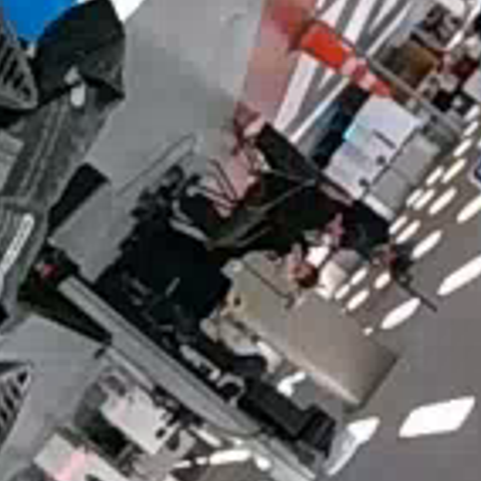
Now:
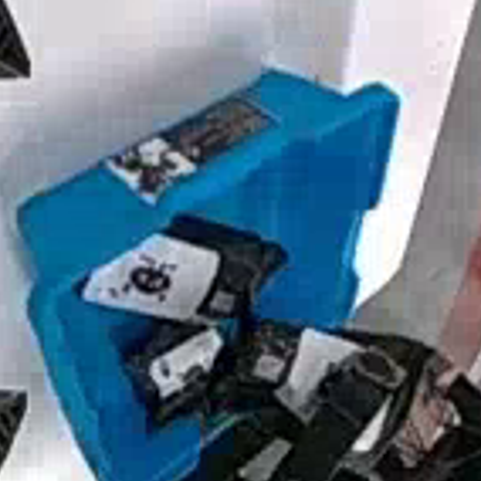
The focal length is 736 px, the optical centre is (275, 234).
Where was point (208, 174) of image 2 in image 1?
out of view
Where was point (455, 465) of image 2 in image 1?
[267, 209]
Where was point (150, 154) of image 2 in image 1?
out of view
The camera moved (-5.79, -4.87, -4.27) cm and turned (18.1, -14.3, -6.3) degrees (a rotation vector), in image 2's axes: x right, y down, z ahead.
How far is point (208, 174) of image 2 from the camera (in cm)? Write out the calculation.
In image 1: out of view, so can't triangulate
Depth by eye ≈ 36.5 cm
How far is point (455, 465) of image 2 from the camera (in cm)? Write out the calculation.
In image 1: (267, 209)
Lens distortion: small
With the camera's turn undone = (267, 209) rotated by (-18.1, 14.3, 6.3) degrees = (448, 461)
Disparity in x = 448 - 455 = -7 px, too small to triangulate
Depth by eye ≈ 417.9 cm
